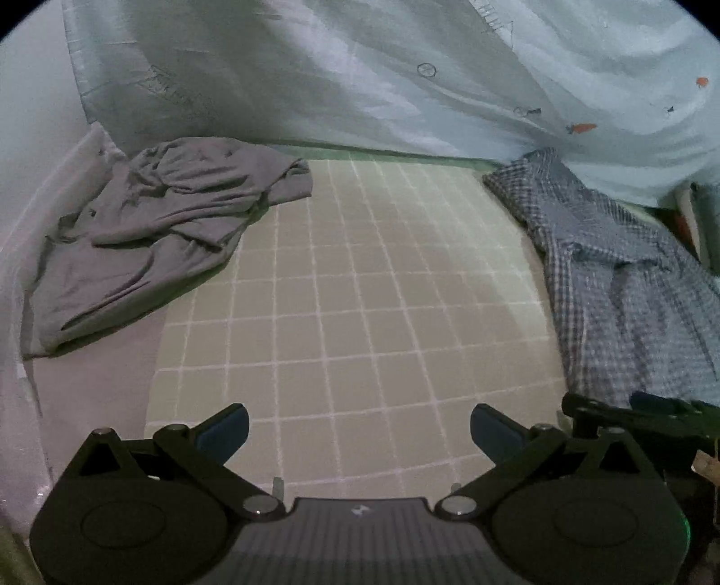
distance from camera to the spot at pixel (446, 273)? [inches] Use a full sentence.

By my estimate, the spot at pixel (446, 273) is 13 inches from the camera.

Find the blue-and-white checked woven shirt and give the pixel. (Use None if it's out of view.)

(630, 293)

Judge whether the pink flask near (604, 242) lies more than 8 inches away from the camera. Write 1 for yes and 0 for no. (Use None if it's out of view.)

None

Any light patterned sheet in view? Write 1 for yes and 0 for no.

1

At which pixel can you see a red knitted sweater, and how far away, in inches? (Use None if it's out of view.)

None

Could you work out the distance between the crumpled grey knit garment near (157, 225) and the spot at pixel (317, 371)? [inches] Use a full sentence. (Use None if it's out of view.)

The distance separating the crumpled grey knit garment near (157, 225) and the spot at pixel (317, 371) is roughly 9 inches.

